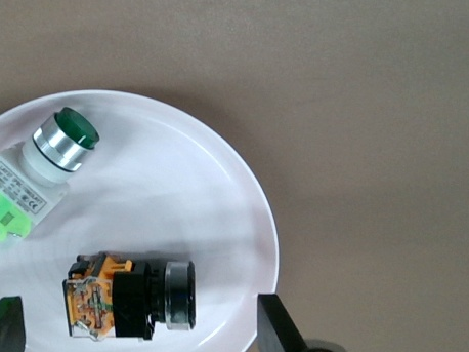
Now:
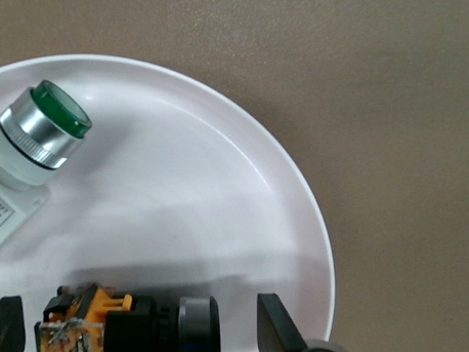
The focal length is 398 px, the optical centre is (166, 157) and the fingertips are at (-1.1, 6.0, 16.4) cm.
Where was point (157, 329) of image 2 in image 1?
[150, 284]
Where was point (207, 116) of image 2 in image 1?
[185, 130]
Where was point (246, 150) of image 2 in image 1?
[215, 155]
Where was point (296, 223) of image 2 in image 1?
[251, 206]
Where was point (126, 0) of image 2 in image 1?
[122, 43]
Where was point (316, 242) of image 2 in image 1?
[265, 220]
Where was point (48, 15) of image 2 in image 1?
[65, 55]
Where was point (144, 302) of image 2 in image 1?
[140, 265]
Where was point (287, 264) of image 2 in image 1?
[245, 235]
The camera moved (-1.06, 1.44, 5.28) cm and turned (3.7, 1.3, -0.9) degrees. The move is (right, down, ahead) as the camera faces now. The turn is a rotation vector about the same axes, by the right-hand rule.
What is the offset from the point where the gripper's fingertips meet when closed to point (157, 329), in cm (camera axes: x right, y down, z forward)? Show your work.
In image 1: (150, 284)
Lens distortion: small
With the camera's turn undone = (150, 284) rotated by (-3.7, -1.3, 0.9) degrees = (138, 313)
Disparity in x = 138 - 157 = -19 px
Pixels from centre = 138 - 166 = -28 px
Depth = (focal length × move right - pixels from centre × move ahead) / disparity = (398 × (-1.06) - (-28) × 5.28) / (-19) = (-421.88 - (-147.84)) / (-19) = -274.04 / (-19) = 14.4 cm
Right of the camera = (x - centre x) × depth / focal length = (157 - 166) × 14.4 / 398 = -0.3 cm
Down from the camera = (y - centre y) × depth / focal length = (329 - 157) × 14.4 / 398 = 6.2 cm
Offset = (right, down, depth) - fingertips = (-0.3, 6.2, 14.4) - (-1.1, 6.0, 16.4) = (0.8, 0.2, -2.0) cm
Would the fingertips close on that exact spot? yes
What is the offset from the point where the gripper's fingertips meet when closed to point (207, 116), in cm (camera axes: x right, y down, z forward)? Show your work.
In image 1: (185, 130)
Lens distortion: small
With the camera's turn undone = (185, 130) rotated by (-3.7, -1.3, 0.9) degrees = (176, 156)
Disparity in y = 156 - 116 = 40 px
Pixels from centre = 156 - 157 = -1 px
Depth = (focal length × move down - pixels from centre × move ahead) / disparity = (398 × 1.44 - (-1) × 5.28) / 40 = (573.12 - (-5.28)) / 40 = 578.4 / 40 = 14.5 cm
Right of the camera = (x - centre x) × depth / focal length = (207 - 166) × 14.5 / 398 = 1.5 cm
Down from the camera = (y - centre y) × depth / focal length = (116 - 157) × 14.5 / 398 = -1.5 cm
Offset = (right, down, depth) - fingertips = (1.5, -1.5, 14.5) - (-1.1, 6.0, 16.4) = (2.6, -7.5, -1.9) cm
Would the fingertips close on that exact spot? no
